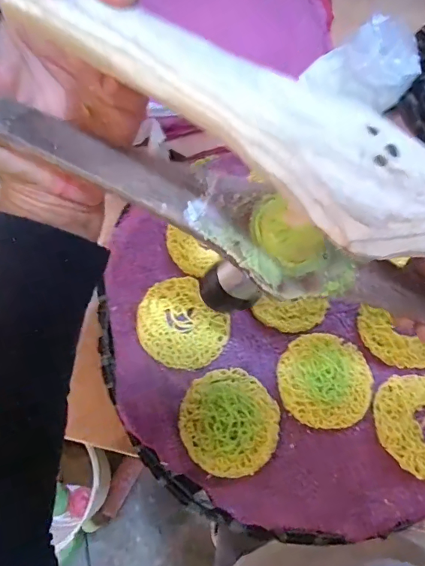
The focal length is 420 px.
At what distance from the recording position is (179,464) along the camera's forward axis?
1.051 feet

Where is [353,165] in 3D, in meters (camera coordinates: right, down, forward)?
(0.053, -0.044, 0.157)

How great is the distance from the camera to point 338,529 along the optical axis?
0.999 ft

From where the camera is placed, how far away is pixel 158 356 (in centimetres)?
35.7

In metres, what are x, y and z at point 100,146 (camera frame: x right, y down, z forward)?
(-0.054, -0.066, 0.203)

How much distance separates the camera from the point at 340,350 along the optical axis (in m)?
0.358

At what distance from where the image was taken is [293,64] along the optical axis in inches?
21.77

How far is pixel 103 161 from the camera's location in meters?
0.201

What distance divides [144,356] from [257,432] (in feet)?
0.370

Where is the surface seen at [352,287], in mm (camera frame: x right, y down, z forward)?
(78, 3, 234)

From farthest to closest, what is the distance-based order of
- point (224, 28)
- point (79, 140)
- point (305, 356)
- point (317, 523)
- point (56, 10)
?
point (224, 28) → point (305, 356) → point (317, 523) → point (79, 140) → point (56, 10)

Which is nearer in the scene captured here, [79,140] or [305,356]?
[79,140]

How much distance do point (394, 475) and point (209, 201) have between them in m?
0.258

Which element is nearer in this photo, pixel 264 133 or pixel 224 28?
pixel 264 133

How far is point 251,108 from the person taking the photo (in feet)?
0.499

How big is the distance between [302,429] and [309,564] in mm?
167

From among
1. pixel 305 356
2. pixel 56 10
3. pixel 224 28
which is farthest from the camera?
pixel 224 28

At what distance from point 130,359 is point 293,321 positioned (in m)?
0.146

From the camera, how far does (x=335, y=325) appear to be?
37.7 cm

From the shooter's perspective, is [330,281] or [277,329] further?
[277,329]

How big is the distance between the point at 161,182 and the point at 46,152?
0.054m

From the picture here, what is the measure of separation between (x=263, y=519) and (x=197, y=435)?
0.076 m

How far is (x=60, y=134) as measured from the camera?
19.8 cm
